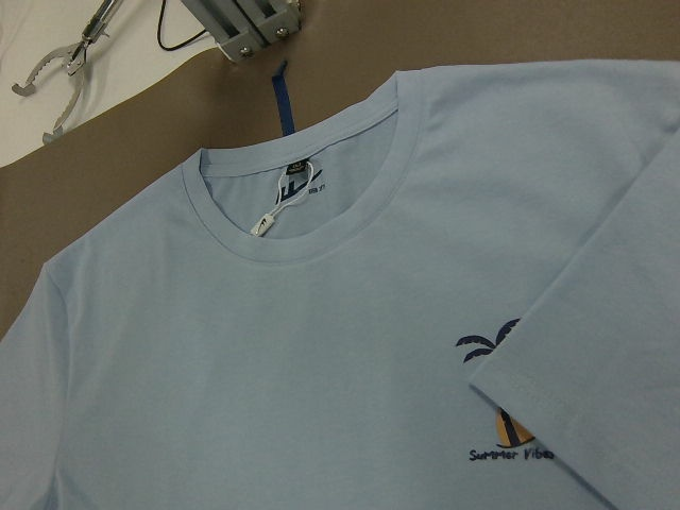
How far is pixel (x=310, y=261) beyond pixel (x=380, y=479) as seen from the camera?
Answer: 0.057 m.
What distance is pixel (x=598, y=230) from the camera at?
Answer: 0.257 m.
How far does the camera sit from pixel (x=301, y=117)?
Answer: 0.361 m.
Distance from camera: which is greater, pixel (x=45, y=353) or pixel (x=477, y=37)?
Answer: Pixel (x=45, y=353).
